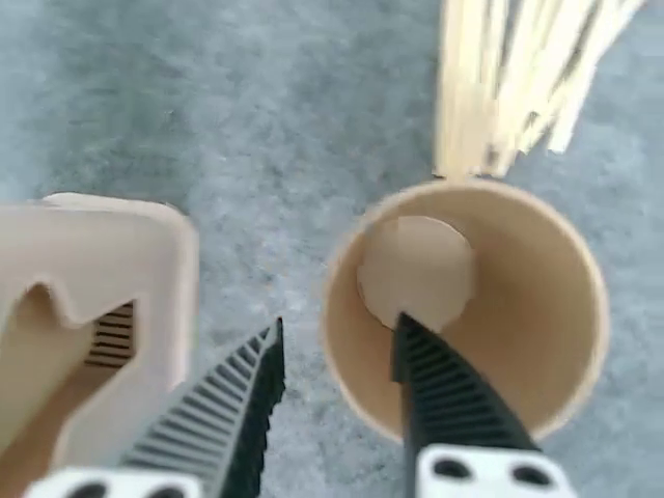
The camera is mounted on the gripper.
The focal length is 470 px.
Between pixel [337, 70] and pixel [600, 480], what's closest to the camera? Answer: pixel [337, 70]
What's the distance to pixel [403, 97] from the camera position in millimetres? Answer: 181 mm
Find the distance between pixel [264, 116] and the camera. (in millimetres) Answer: 183 mm
Pixel [447, 424] — depth in millimetres? Answer: 87 mm
